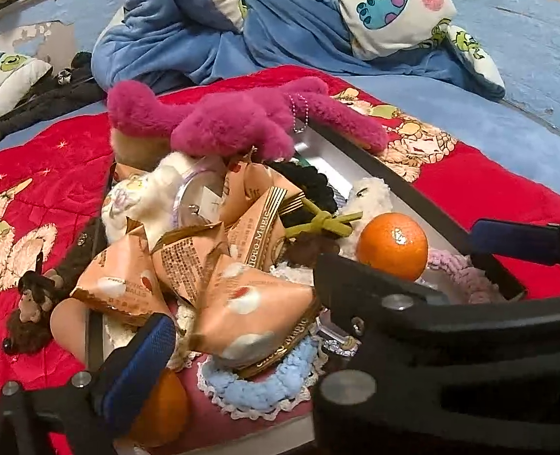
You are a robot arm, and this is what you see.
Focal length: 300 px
Estimate how far from the lens point (x=404, y=133) is. I need it in inches.
About 14.1 inches.
Estimate how far from the lens point (x=268, y=448) is. I need it in inches.
About 3.9 inches.
Estimate how far from the lens point (x=425, y=58) is. I need it in inches.
About 28.6 inches.
Estimate how far from the lens point (x=499, y=286) is. I need it in inches.
About 5.1 inches.
Estimate how far from the lens point (x=185, y=398) is. I need it in inches.
About 4.2 inches.
Estimate how far from the lens point (x=80, y=315) is. I need it in inches.
About 5.4 inches.
Estimate the distance that separates point (x=404, y=133) and point (x=425, y=58). I need it in inches.
About 23.7 inches apart.
From this vantage point, how far off is point (x=243, y=450) (inches)?
Somewhere near 3.9 inches.
